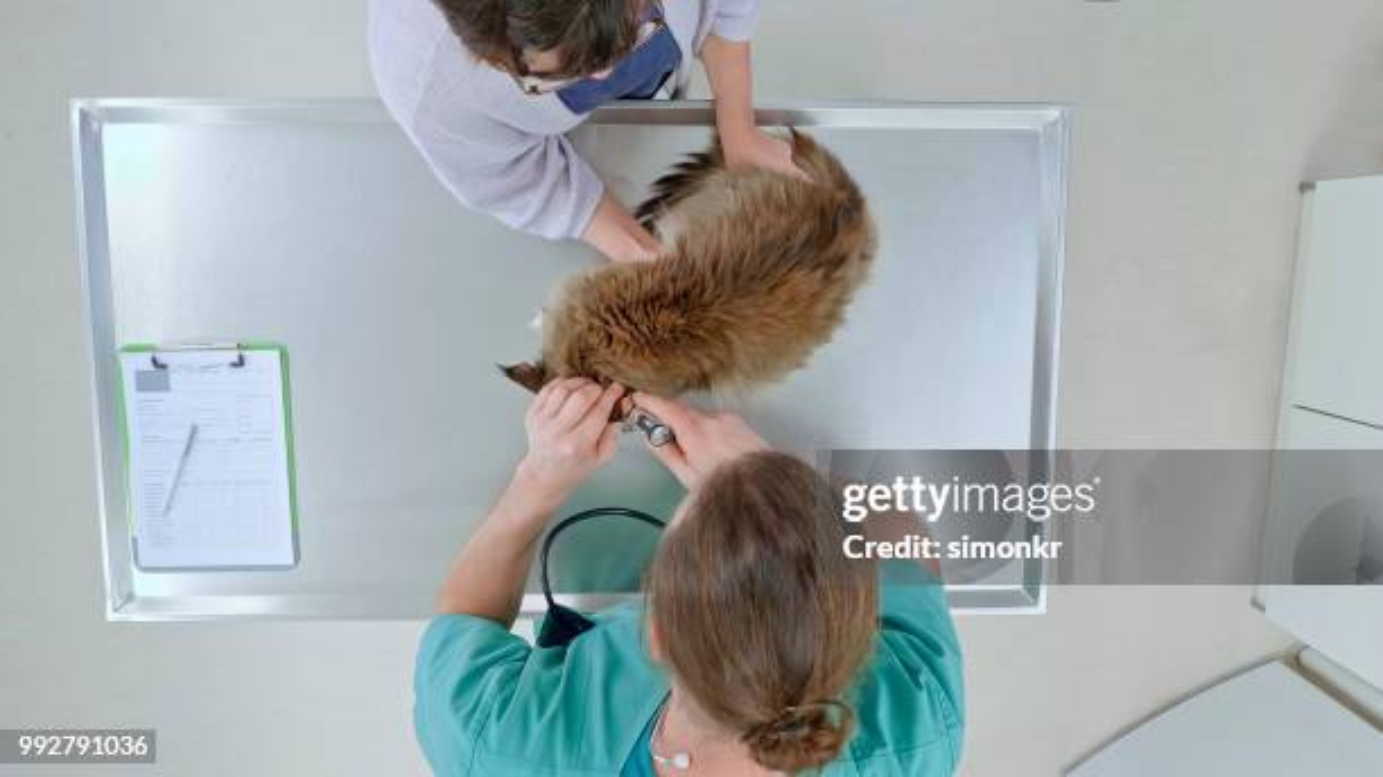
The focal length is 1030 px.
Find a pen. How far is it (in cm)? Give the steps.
Pixel: (179, 468)
Edge pixels: (163, 516), (195, 425)
Size in pixels = √((195 − 163)² + (516 − 425)²) = 96 px
Actual size ≈ 13.3 cm
Depth = focal length × actual size ÷ size in pixels = 1030 × 13.3 ÷ 96 = 142.7 cm
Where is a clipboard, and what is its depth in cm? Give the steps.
Pixel: (209, 457)
Edge pixels: (193, 344), (224, 570)
Size in pixels = √((224 − 193)² + (570 − 344)²) = 228 px
Actual size ≈ 31.5 cm
Depth = focal length × actual size ÷ size in pixels = 1030 × 31.5 ÷ 228 = 142.3 cm
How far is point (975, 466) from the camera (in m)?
1.460
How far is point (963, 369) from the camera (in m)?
1.447
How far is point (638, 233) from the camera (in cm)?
135.4
